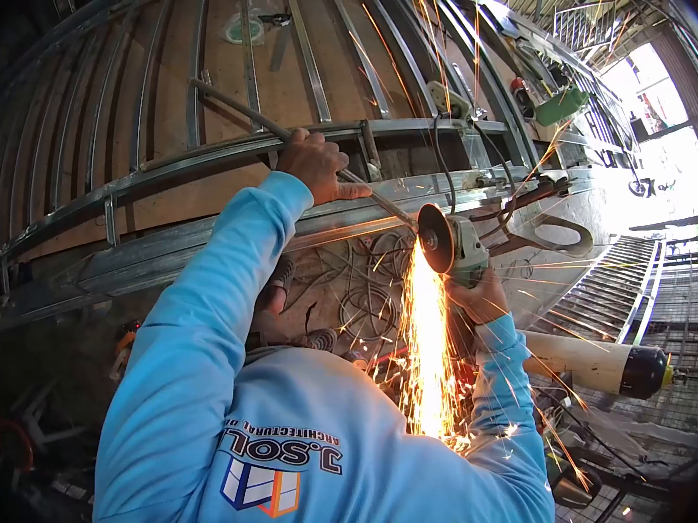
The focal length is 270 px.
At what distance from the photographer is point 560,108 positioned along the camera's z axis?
1.973ft

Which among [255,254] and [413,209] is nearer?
[255,254]

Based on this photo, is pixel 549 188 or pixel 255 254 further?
pixel 549 188

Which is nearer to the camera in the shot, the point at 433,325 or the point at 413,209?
the point at 413,209

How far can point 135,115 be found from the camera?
0.321 m

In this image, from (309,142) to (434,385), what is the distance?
1.810ft

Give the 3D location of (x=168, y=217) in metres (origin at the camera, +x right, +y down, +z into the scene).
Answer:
(-0.354, -0.083, 0.435)

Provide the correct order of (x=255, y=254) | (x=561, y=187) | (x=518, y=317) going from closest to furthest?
(x=255, y=254), (x=561, y=187), (x=518, y=317)

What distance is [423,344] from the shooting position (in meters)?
0.514

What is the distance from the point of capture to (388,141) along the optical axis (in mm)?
611

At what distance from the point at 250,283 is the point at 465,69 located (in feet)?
2.788

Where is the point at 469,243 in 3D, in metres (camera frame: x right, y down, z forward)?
(0.174, -0.024, 0.360)

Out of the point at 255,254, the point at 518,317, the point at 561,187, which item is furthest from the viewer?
the point at 518,317

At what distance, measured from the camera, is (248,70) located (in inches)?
14.84

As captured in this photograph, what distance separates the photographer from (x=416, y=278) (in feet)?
1.498

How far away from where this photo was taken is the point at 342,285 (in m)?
1.259

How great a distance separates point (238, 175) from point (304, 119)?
0.595ft

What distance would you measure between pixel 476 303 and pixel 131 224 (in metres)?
0.647

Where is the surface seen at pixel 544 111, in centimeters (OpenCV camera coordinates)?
(72.0, -54.4, 67.4)

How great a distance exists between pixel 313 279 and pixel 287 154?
0.893 meters

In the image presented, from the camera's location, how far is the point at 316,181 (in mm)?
354

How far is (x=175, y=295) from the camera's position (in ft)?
0.750

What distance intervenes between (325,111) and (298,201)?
0.205 meters
